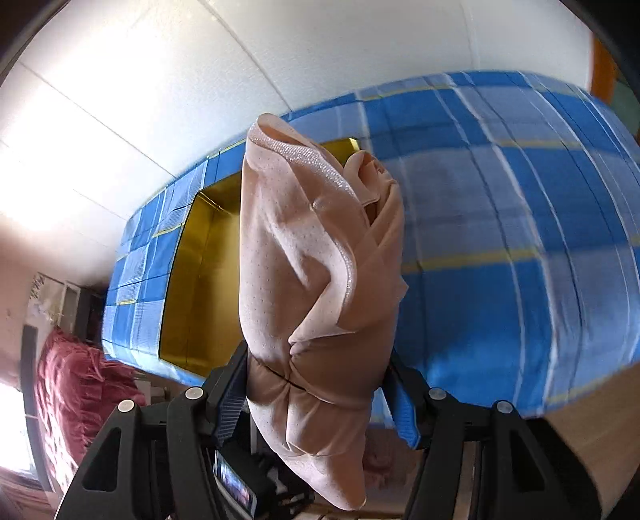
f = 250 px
<question>Measure the surface at [421, 429] to the surface at [125, 282], straight line. Use centimeters.</question>
<answer>69</answer>
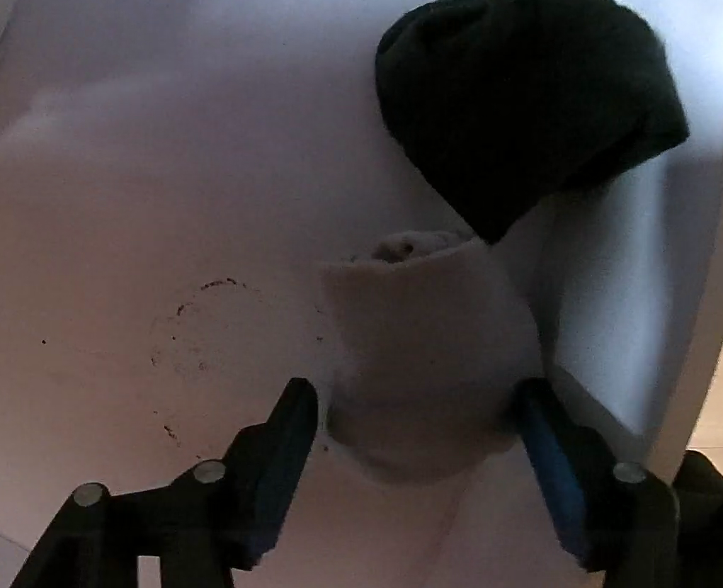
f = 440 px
<question>Measure the surface at [272, 194] to the surface at [209, 71], straight line. Use centimeters.</question>
<answer>5</answer>
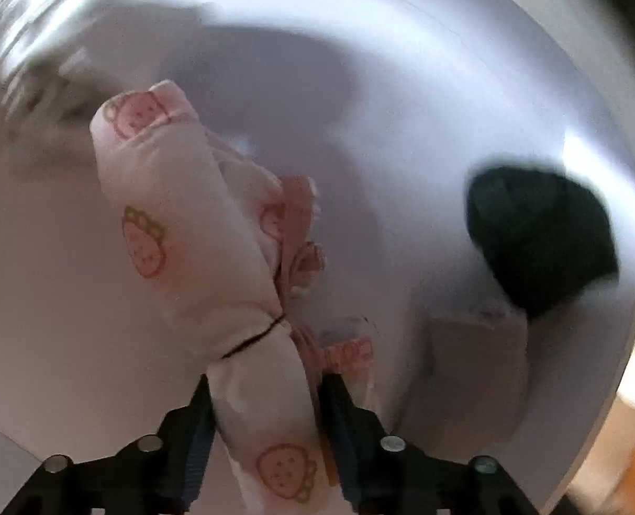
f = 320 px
<question>Measure the surface at [208, 438] to the surface at [16, 350], straight line. Use centimeters.</question>
<answer>15</answer>
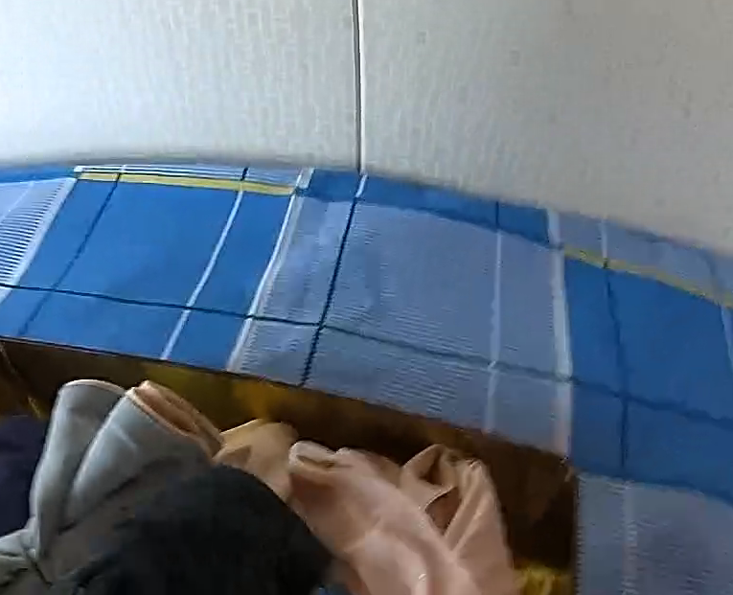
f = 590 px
<question>Measure the surface at [285, 344] to the surface at [101, 34], straight line. Use centimeters.</question>
<answer>27</answer>
